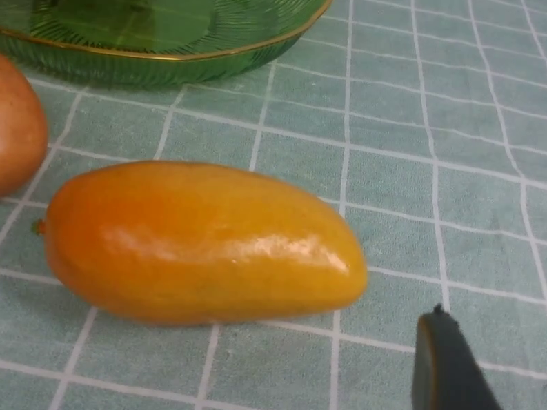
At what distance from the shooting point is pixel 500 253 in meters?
0.299

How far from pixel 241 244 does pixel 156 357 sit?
0.058m

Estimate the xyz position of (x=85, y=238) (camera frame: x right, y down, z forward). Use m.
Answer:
(-0.062, 0.011, 0.207)

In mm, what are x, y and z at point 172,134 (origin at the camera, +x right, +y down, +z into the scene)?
(-52, -36, 323)

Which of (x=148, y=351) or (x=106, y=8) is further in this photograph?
(x=106, y=8)

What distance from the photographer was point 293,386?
23.1 cm

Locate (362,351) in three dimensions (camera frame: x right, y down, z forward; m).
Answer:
(0.035, 0.058, 0.247)

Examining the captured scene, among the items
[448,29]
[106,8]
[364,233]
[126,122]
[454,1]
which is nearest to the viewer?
[364,233]

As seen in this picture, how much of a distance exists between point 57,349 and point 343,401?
106 mm

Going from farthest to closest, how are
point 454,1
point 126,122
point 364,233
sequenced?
point 454,1 > point 126,122 > point 364,233

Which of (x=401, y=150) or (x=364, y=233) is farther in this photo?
(x=401, y=150)

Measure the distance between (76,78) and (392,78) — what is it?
7.54 inches

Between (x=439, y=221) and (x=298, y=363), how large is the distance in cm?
11.3

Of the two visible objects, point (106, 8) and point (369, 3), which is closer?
point (106, 8)

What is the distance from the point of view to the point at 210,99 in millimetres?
350

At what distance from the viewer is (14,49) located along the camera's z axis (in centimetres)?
32.3

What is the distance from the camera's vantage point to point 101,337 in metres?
0.233

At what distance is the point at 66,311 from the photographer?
0.783ft

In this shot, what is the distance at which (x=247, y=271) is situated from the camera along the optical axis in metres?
0.212

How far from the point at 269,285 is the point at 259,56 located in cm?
17.3

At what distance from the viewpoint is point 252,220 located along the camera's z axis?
0.704ft

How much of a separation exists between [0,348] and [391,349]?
0.147m

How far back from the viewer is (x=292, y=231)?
0.218 meters
